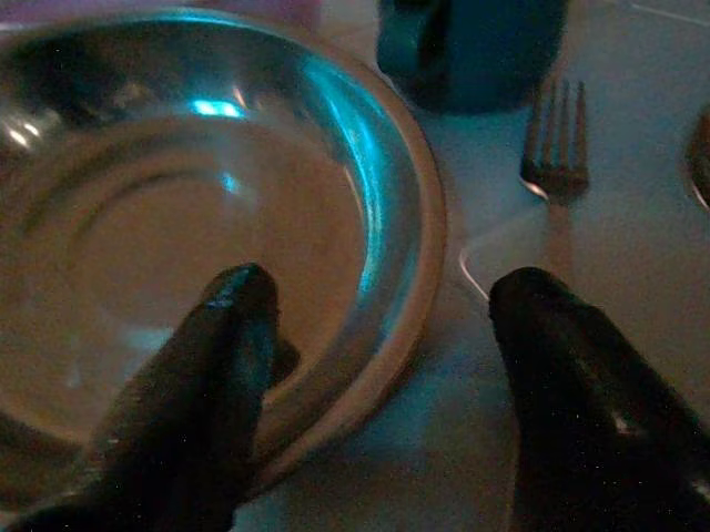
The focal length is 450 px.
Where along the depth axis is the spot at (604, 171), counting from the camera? It's 14.8 centimeters away.
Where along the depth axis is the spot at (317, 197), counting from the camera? It's 14.7 centimeters away.
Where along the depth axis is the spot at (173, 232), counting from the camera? It's 14.6 centimeters away.
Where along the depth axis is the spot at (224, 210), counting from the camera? It's 15.0 centimeters away.
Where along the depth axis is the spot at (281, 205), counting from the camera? It's 14.8 centimeters away.
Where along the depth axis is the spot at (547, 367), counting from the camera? It's 7.1 centimeters away.
